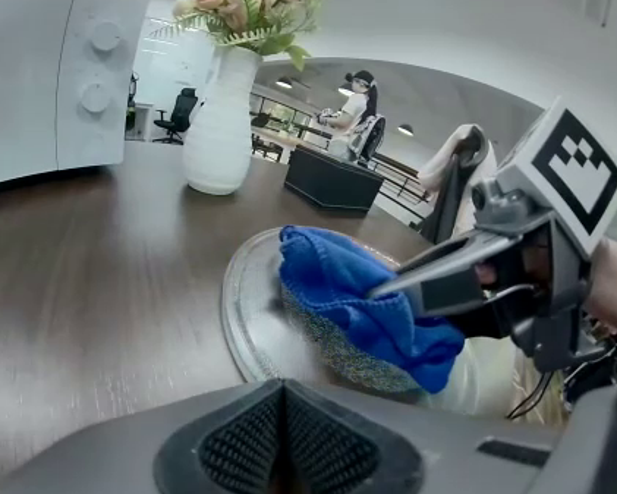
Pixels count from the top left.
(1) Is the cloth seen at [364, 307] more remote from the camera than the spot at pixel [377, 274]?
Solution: No.
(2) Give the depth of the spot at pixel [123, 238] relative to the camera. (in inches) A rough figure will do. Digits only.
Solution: 6
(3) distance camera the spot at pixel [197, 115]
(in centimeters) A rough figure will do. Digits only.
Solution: 26
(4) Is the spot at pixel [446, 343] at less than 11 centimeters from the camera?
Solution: No.
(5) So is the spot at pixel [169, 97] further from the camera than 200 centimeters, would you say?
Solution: Yes.
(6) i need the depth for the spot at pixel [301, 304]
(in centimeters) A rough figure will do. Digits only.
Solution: 16
